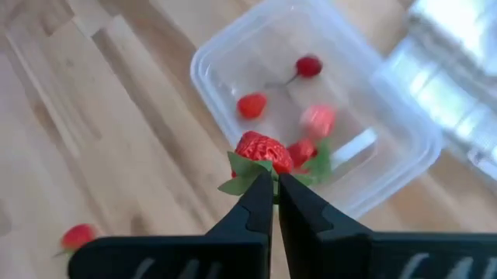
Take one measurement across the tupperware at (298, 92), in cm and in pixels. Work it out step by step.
Actual size ~ 17.6 cm
Opposite edges: (237, 19), (386, 197)
Size in the image = sqrt((386 - 237)**2 + (197 - 19)**2) = 232 px
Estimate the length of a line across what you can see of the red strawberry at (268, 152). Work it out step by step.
Actual size ~ 2.9 cm
Opposite edges: (241, 140), (292, 163)
Size in the image = sqrt((292 - 241)**2 + (163 - 140)**2) = 56 px
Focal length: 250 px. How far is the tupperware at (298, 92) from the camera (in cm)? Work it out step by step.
Depth = focal length * actual size / size in the image = 250 * 17.6 / 232 = 19.0 cm
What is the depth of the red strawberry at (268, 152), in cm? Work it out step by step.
Depth = focal length * actual size / size in the image = 250 * 2.9 / 56 = 12.9 cm
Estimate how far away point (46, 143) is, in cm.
27.9
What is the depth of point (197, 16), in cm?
27.6
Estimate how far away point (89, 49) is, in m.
0.292
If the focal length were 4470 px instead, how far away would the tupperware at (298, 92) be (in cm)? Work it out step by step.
Depth = focal length * actual size / size in the image = 4470 * 17.6 / 232 = 339.1 cm
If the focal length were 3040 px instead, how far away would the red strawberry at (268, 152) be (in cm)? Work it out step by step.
Depth = focal length * actual size / size in the image = 3040 * 2.9 / 56 = 157.4 cm
